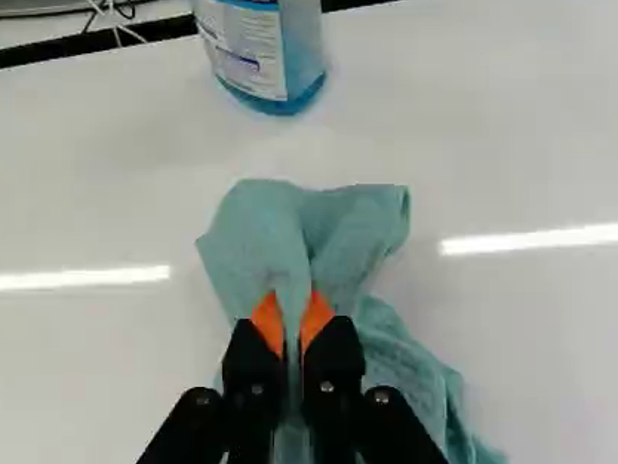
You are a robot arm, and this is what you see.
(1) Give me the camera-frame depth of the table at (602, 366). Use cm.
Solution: about 21.3 centimetres
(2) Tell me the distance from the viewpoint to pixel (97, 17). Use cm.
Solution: about 39.6 centimetres
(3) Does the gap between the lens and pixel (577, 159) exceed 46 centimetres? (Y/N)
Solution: N
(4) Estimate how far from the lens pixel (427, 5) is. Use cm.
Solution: about 36.8 centimetres
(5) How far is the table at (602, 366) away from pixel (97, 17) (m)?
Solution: about 0.559 metres
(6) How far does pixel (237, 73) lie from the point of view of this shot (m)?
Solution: about 0.288 metres
